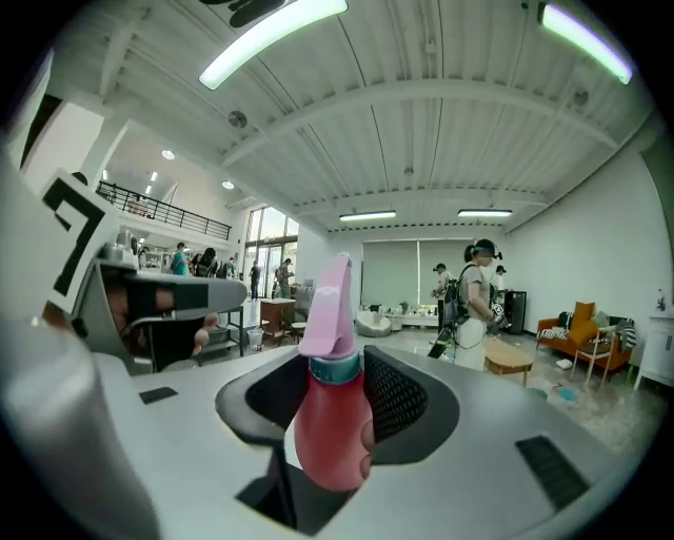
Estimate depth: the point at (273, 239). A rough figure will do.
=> ~242 inches.
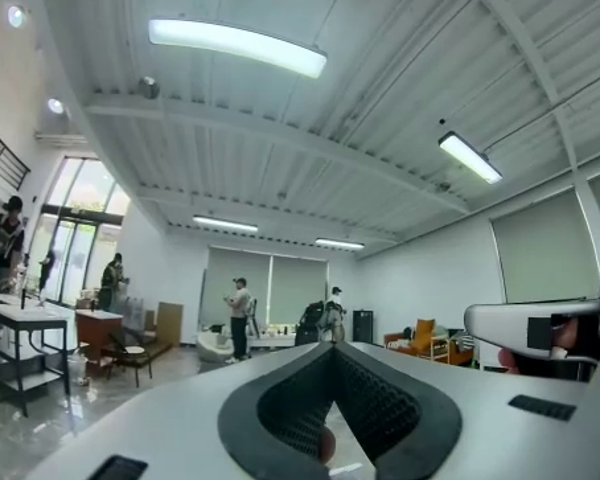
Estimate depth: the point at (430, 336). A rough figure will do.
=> ~116 inches.
